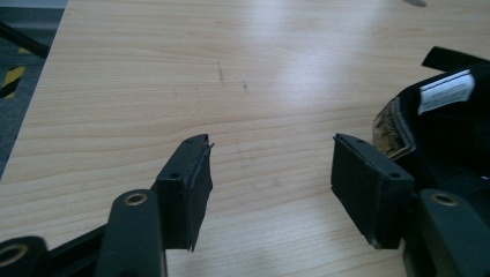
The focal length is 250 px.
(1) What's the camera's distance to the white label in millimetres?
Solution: 139
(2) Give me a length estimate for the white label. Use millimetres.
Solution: 32
